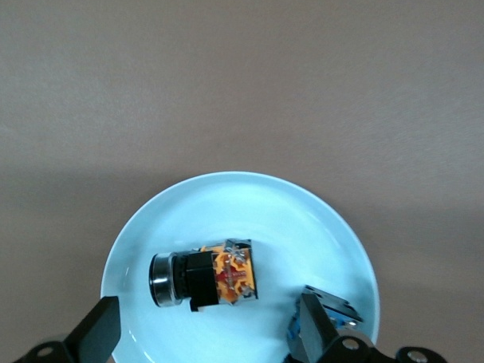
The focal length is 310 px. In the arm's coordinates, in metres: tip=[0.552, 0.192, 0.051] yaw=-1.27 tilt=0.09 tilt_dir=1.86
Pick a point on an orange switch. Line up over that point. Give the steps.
Orange switch: pixel (205, 275)
Spot straight below the gripper: (218, 282)
Error right in the image ≈ -0.008 m
Error up in the image ≈ 0.004 m
Image right, in the arm's axes = (cos(yaw), sin(yaw)) = (cos(-1.27), sin(-1.27)) = (0.296, -0.955)
Image up, in the arm's axes = (-sin(yaw), cos(yaw)) = (0.955, 0.296)
Move = error right × image right + error up × image up = -0.008 × (0.296, -0.955) + 0.004 × (0.955, 0.296) = (0.001, 0.009) m
Target = tip + move = (0.552, 0.192) + (0.001, 0.009) = (0.553, 0.201) m
Length of the move = √(0.001² + 0.009²) = 0.009 m
Already lined up (within 0.02 m)? 0.009 < 0.02, so yes
